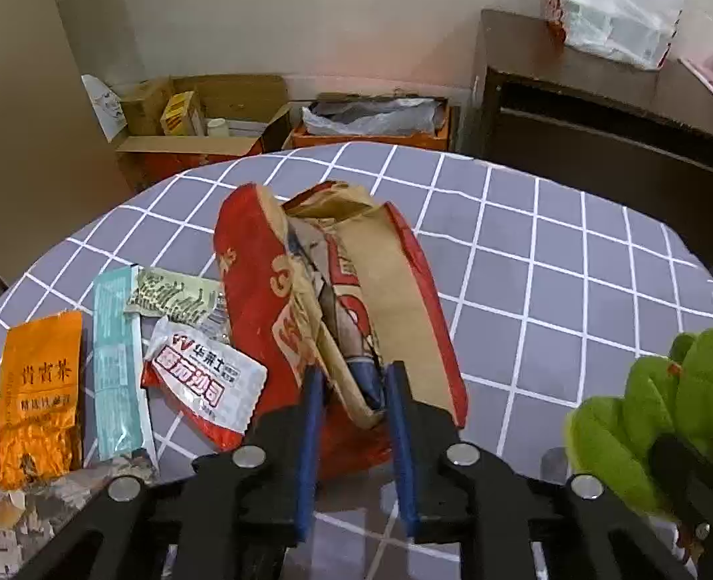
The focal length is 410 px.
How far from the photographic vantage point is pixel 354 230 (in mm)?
155

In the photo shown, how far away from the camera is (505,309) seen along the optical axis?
18.8cm

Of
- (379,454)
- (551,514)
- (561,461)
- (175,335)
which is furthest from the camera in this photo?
(175,335)

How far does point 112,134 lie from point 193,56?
0.326 m

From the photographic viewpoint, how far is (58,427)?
13.8 centimetres

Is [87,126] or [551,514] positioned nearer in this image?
[551,514]

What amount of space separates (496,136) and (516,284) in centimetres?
44.2

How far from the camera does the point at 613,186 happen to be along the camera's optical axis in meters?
0.554

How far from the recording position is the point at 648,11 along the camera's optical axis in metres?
0.459

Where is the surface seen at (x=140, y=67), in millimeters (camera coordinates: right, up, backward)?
(-688, 702, -1027)

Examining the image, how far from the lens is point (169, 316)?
179 millimetres

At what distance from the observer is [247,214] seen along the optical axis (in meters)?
0.154

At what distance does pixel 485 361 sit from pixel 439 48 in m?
0.915

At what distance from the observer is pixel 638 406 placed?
112 millimetres

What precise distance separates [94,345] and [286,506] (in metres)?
0.157

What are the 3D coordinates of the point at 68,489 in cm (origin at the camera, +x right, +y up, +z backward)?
(-10.7, -7.6, -11.2)

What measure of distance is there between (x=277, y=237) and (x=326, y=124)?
0.797m

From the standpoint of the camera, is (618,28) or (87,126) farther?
(87,126)

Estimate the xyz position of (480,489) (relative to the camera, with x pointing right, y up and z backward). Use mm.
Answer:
(23, -37, -67)

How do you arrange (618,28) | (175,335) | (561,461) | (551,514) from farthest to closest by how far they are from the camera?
(618,28) > (175,335) > (561,461) > (551,514)

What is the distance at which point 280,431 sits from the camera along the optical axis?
8.9cm

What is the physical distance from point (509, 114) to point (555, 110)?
0.076 metres

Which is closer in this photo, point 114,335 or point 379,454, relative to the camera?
point 379,454
